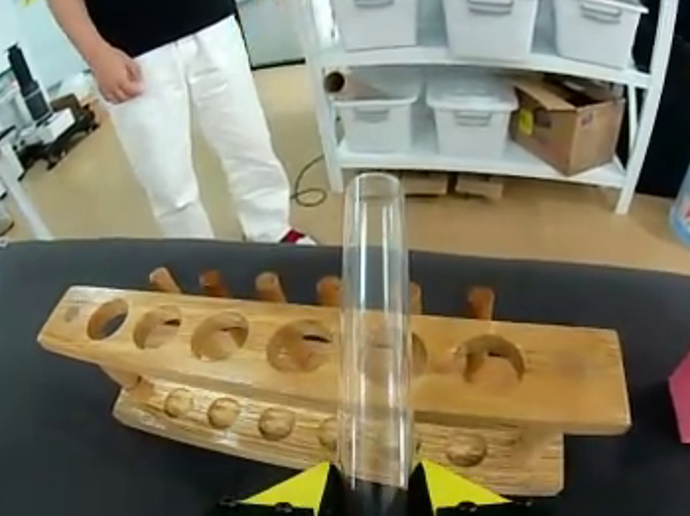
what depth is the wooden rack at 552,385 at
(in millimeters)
105
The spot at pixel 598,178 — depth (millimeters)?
1306
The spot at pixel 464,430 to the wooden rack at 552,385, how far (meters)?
0.073
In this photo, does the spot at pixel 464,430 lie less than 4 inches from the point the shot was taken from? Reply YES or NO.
NO
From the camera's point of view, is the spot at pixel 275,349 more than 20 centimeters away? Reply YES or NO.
NO
